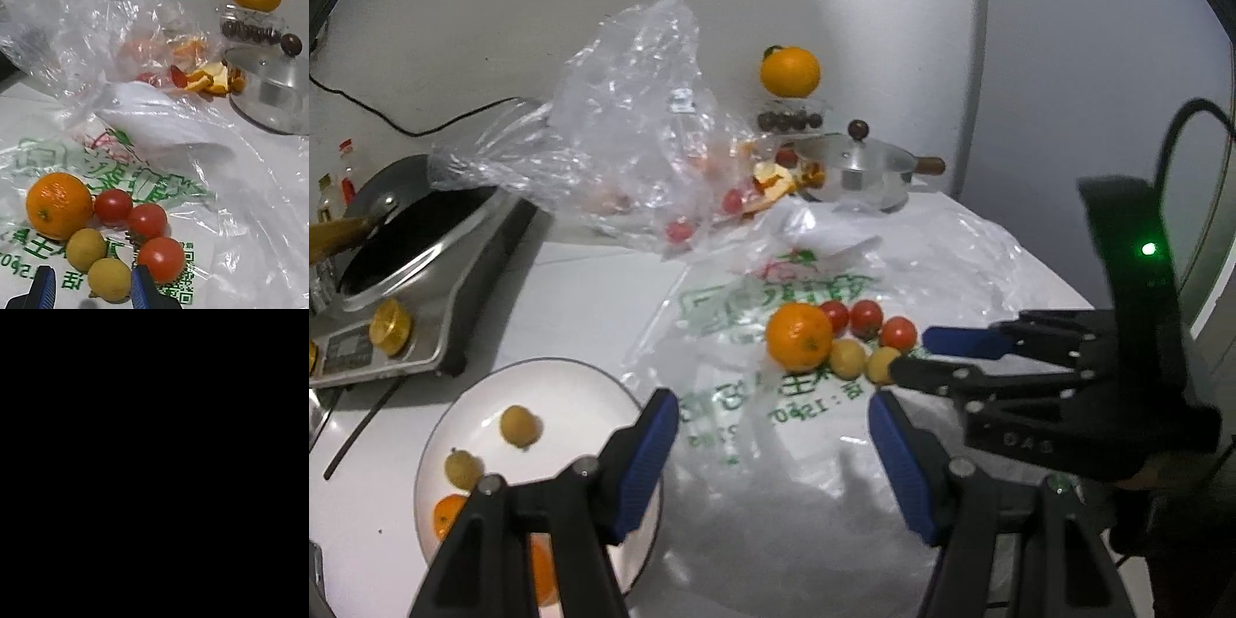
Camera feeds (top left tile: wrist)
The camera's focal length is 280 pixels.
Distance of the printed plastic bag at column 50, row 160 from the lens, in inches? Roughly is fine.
Roughly 9 in.

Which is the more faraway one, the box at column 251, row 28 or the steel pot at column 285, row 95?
My answer is the box.

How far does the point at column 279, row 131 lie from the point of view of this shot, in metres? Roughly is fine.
Maybe 0.31 m.

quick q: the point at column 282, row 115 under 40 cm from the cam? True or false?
true

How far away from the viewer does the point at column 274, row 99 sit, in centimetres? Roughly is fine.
Roughly 29 cm from the viewpoint.

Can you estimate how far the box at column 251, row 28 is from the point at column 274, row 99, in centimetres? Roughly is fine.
Straight line: 22 cm.

